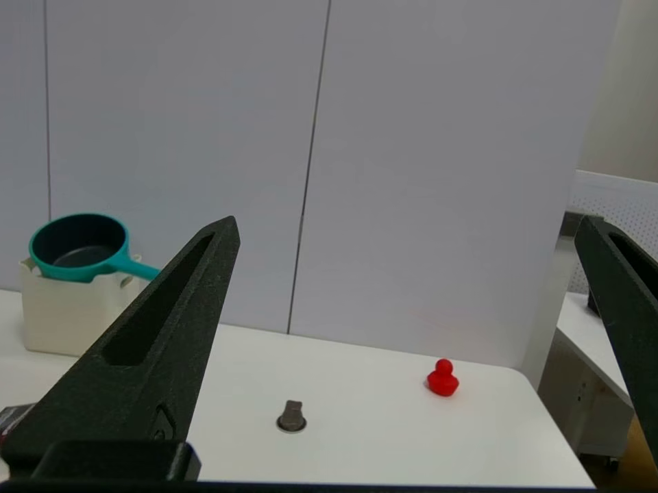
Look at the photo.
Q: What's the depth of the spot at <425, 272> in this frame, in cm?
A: About 70.6 cm.
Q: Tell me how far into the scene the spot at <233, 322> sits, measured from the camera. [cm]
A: About 76.9 cm.
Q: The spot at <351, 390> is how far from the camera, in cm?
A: About 62.2 cm.
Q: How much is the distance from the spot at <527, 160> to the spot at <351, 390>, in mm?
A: About 423 mm.
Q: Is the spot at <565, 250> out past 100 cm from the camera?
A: No.
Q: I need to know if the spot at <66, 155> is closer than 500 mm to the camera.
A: No.
